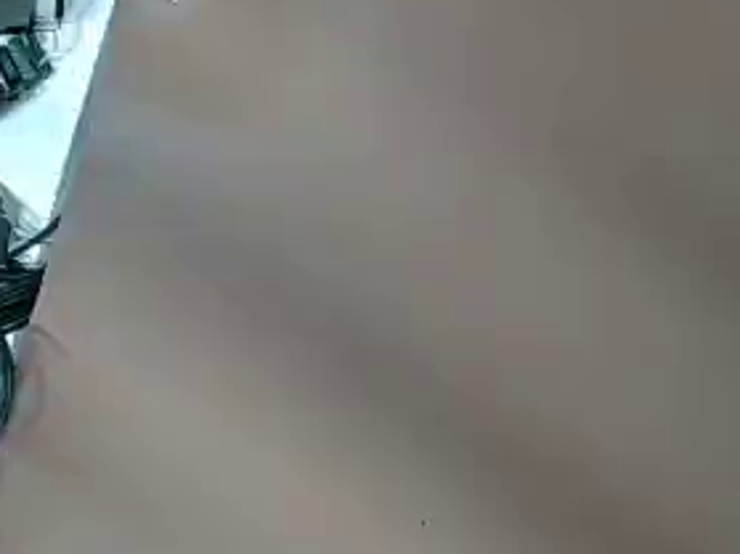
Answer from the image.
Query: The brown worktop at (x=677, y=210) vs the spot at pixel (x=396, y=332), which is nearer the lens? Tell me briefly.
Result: The closer one is the brown worktop at (x=677, y=210).
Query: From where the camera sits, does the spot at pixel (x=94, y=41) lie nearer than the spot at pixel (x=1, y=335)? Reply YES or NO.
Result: YES
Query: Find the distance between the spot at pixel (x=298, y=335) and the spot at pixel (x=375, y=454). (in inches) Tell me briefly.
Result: The distance is about 3.3 in.
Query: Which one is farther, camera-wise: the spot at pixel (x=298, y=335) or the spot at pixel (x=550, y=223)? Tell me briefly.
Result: It would be the spot at pixel (x=298, y=335).
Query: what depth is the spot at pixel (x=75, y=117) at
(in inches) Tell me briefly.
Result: It's 25.5 in away.
